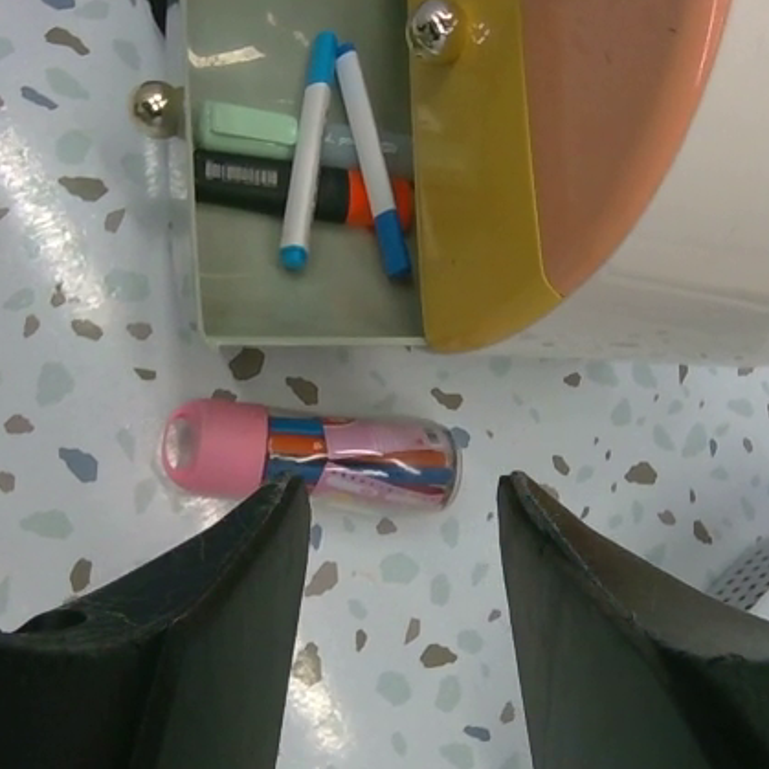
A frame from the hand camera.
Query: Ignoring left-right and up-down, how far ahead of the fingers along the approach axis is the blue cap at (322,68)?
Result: Approx. 26.2 cm.
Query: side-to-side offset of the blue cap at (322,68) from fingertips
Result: Left: 4.0 cm.
